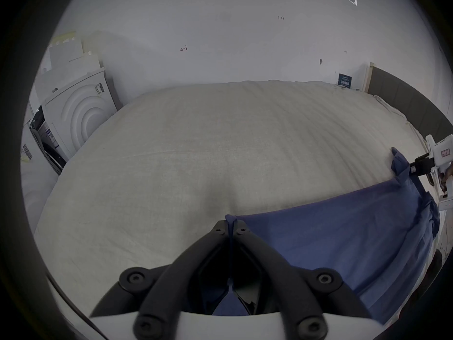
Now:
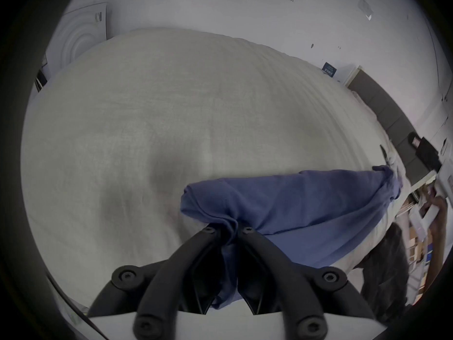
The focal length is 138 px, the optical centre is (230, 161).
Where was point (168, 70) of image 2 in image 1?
[168, 200]
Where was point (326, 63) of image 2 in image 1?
[340, 75]
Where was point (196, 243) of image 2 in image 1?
on the gripper
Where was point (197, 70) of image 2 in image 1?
[201, 195]
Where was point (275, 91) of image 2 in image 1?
[302, 190]
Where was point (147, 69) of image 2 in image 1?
[147, 200]
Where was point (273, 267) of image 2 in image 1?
on the gripper
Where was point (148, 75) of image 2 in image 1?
[149, 212]
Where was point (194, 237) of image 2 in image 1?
on the gripper
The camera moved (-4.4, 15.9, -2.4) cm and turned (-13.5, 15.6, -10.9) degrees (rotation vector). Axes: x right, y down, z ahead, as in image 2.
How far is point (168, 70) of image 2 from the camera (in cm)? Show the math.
In image 1: (168, 200)
Lens distortion: too large to triangulate
Depth ≈ 19.9 cm
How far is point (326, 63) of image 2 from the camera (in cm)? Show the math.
In image 1: (340, 75)
Lens distortion: too large to triangulate
Depth ≈ 85.5 cm
